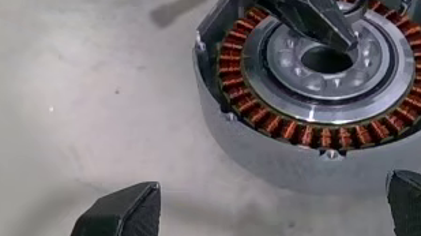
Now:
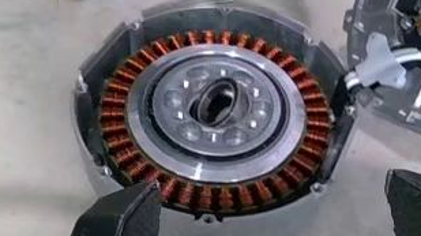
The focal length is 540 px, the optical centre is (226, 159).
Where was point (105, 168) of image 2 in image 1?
[230, 114]
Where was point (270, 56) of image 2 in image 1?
[373, 8]
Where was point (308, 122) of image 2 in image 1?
[417, 65]
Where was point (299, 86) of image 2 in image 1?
[405, 33]
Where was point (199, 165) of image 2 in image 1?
[316, 109]
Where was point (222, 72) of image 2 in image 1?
hidden
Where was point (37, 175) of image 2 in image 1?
[162, 129]
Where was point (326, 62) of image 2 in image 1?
out of view
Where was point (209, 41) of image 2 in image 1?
out of view
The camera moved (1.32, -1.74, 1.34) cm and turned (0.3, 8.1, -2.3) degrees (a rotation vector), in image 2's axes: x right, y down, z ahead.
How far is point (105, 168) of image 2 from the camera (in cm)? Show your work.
Match in image 1: (230, 114)
Lens distortion: small
With the camera's turn undone = (230, 114) rotated by (-0.3, -8.1, 2.3) degrees = (155, 115)
Shift in y = 115 - 168 = -53 px
Pixels from centre = 115 - 159 = -44 px
Depth = (focal length * move down - pixels from centre * move ahead) / shift = (540 * (-1.74) - (-44) * 1.34) / (-53) = (-939.6 - (-58.96)) / (-53) = -880.64 / (-53) = 16.6 cm
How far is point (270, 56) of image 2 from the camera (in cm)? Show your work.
Match in image 1: (373, 8)
Lens distortion: small
With the camera's turn undone = (373, 8) rotated by (-0.3, -8.1, 2.3) degrees = (299, 20)
Shift in y = 20 - 56 = -36 px
Pixels from centre = 20 - 159 = -139 px
Depth = (focal length * move down - pixels from centre * move ahead) / shift = (540 * (-1.74) - (-139) * 1.34) / (-36) = (-939.6 - (-186.26)) / (-36) = -753.34 / (-36) = 20.9 cm
